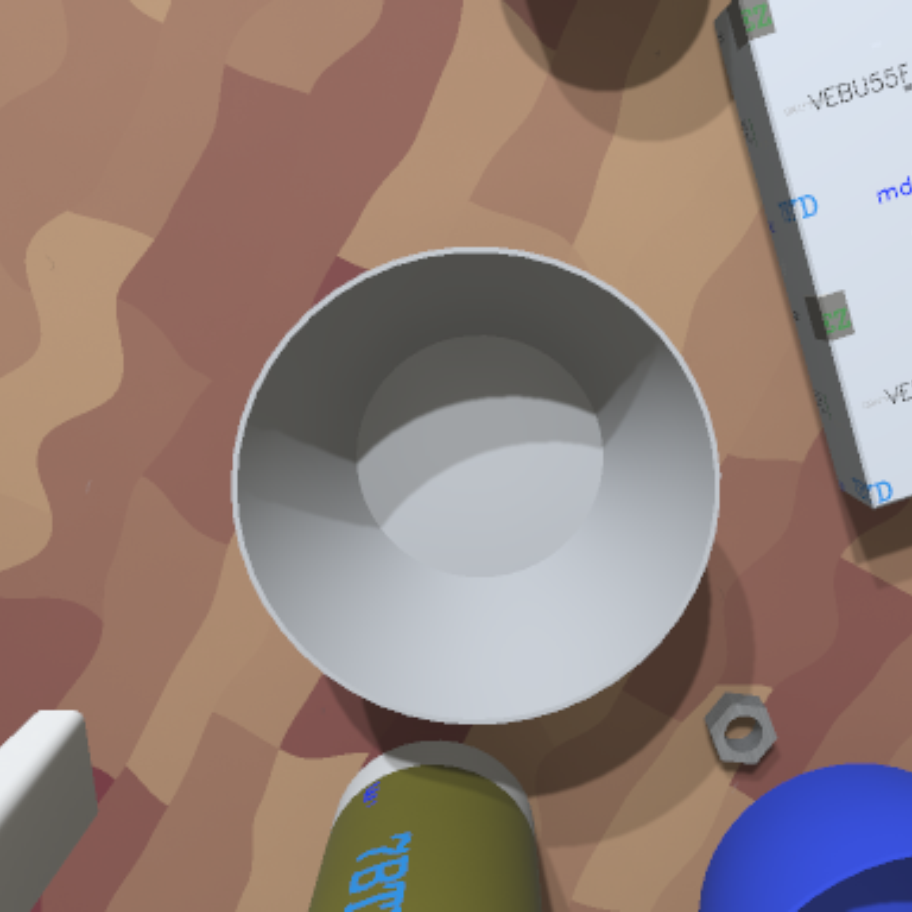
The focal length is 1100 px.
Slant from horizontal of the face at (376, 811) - 90°
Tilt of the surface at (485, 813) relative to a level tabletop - 90°
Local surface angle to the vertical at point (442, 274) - 22°
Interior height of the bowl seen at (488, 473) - 44 millimeters
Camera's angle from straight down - 10°
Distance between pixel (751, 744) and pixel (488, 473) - 103 millimeters
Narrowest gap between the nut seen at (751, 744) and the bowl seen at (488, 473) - 56 millimeters
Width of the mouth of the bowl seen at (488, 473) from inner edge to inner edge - 100 millimeters
